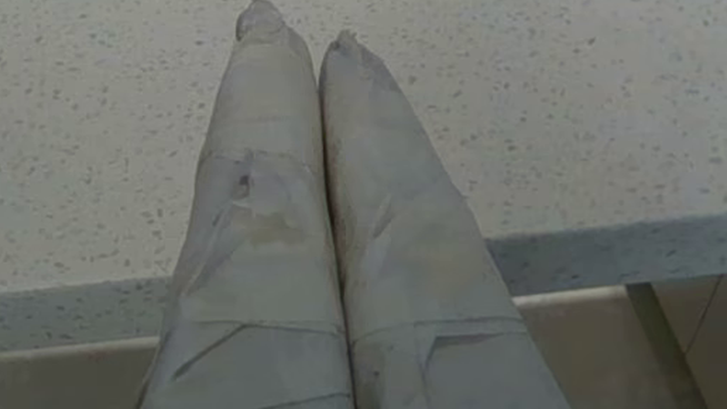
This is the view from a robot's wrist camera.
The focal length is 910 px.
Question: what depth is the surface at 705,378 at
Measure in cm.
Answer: About 125.0 centimetres

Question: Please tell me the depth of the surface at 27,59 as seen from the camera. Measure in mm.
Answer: About 410 millimetres

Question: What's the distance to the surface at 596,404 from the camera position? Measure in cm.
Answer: About 129.5 centimetres

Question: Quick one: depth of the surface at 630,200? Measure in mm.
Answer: About 363 millimetres

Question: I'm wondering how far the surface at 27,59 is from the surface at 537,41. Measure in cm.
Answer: About 23.6 centimetres

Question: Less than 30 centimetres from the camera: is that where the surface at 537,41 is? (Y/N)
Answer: N

